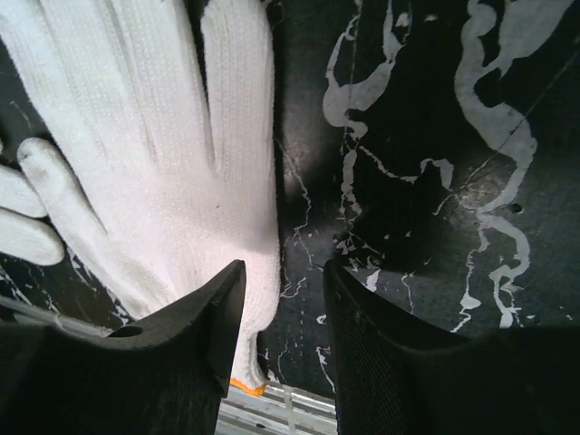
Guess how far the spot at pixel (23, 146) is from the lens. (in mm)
Roughly 179 mm.

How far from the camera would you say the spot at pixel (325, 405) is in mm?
Roughly 222 mm.

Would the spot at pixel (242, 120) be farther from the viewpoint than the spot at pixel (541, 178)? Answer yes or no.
Yes.

